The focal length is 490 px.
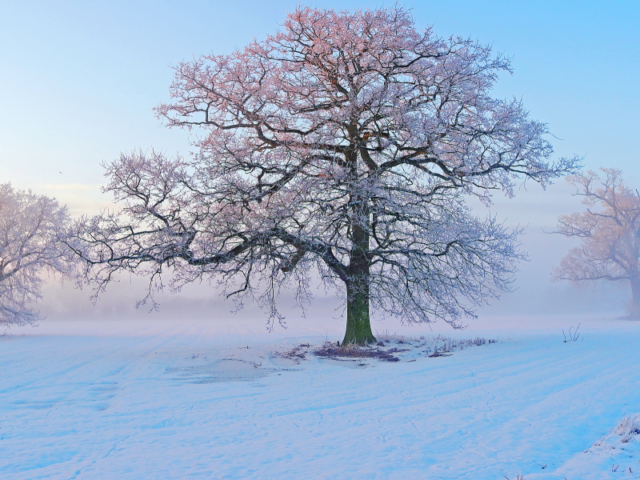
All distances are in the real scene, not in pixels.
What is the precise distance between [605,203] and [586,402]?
38.1 m

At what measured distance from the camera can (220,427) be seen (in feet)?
20.9

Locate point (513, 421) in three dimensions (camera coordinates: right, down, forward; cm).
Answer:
(246, 230, 632)

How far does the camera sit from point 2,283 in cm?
2785

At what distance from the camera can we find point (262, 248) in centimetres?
1434

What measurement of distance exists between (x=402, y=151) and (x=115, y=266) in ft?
30.9

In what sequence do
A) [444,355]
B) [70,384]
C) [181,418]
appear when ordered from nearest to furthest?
1. [181,418]
2. [70,384]
3. [444,355]

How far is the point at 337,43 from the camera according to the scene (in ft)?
47.2

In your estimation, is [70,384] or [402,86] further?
[402,86]

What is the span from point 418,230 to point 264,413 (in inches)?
346

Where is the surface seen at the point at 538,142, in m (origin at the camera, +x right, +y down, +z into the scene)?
(6.86, -3.08, 15.61)

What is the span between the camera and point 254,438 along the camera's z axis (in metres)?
5.81

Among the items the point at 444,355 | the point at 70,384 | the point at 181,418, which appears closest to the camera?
the point at 181,418

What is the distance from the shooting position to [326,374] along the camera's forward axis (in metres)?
11.0

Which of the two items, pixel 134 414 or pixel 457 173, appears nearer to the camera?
pixel 134 414

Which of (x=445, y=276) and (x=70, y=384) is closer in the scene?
(x=70, y=384)

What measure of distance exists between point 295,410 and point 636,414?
4.65 m

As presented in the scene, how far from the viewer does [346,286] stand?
15.5 metres

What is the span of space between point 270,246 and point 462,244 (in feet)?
18.3

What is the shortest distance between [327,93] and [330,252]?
5.03 metres

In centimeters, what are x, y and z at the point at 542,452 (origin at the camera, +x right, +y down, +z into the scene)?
(228, 218, 510)

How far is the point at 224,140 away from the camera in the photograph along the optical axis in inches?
588

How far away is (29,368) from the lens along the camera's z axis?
12.8m
